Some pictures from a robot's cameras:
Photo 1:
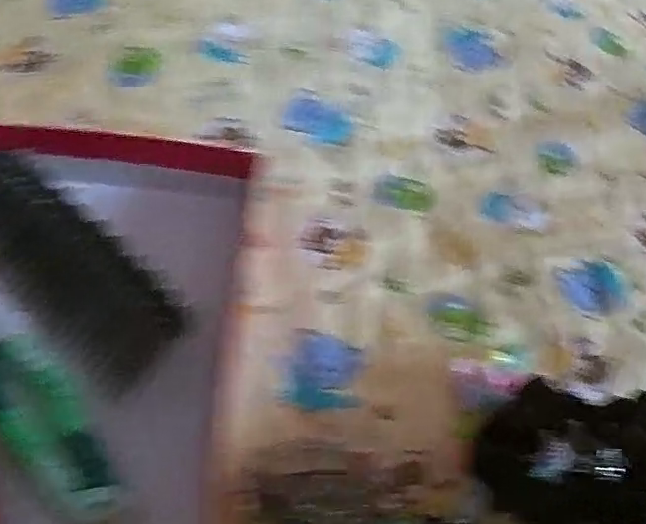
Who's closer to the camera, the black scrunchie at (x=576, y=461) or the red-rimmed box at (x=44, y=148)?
black scrunchie

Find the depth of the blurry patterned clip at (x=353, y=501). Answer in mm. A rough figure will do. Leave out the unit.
207

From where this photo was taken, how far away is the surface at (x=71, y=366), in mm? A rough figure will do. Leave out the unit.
211

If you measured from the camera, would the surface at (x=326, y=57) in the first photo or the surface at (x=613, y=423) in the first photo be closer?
surface at (x=613, y=423) in the first photo

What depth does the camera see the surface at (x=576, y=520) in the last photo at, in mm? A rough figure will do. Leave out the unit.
186

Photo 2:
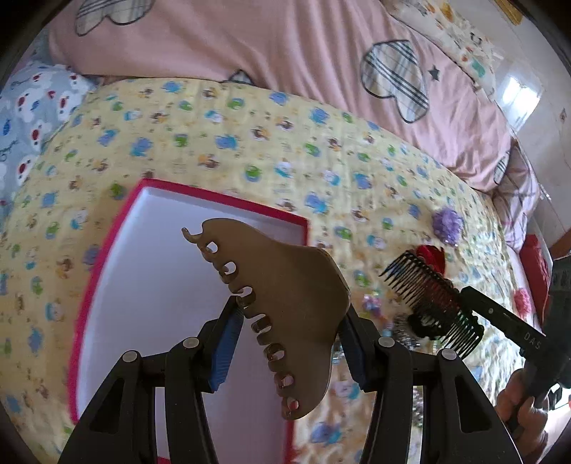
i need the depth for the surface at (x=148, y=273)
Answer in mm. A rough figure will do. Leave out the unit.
193

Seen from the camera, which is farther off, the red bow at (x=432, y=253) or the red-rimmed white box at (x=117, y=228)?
red bow

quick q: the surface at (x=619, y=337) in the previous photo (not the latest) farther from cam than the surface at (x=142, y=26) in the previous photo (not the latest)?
No.

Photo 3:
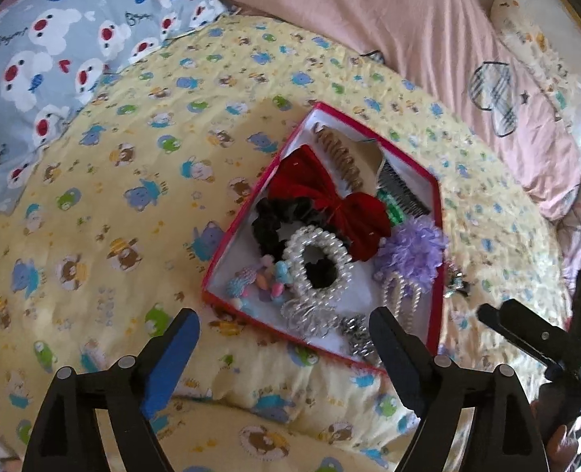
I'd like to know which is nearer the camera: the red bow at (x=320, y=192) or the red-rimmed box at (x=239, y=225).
red-rimmed box

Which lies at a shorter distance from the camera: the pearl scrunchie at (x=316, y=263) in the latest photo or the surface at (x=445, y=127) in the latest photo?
pearl scrunchie at (x=316, y=263) in the latest photo

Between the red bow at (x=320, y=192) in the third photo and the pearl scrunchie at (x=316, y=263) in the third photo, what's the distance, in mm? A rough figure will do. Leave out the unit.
76

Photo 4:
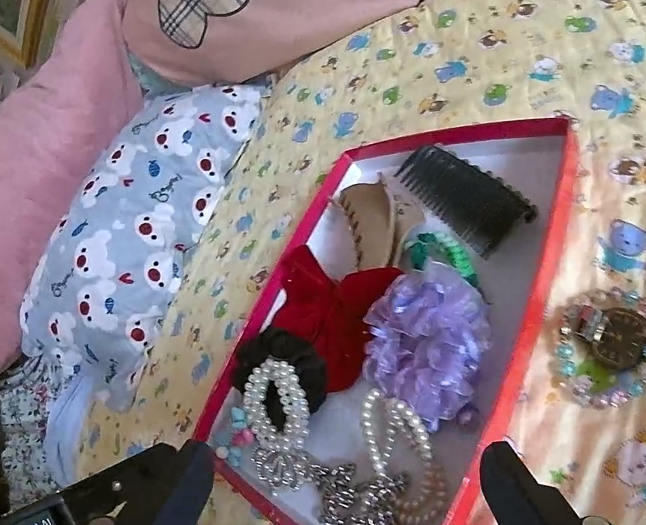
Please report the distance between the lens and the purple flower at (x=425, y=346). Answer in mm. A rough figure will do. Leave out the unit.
182

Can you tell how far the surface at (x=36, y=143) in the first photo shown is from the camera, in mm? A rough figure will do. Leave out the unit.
249

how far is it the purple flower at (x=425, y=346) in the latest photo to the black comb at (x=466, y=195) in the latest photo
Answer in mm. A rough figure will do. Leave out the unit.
128

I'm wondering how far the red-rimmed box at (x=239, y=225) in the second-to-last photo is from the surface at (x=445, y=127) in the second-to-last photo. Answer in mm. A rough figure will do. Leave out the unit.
489

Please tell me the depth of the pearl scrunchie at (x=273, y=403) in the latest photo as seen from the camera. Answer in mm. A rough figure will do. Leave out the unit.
251

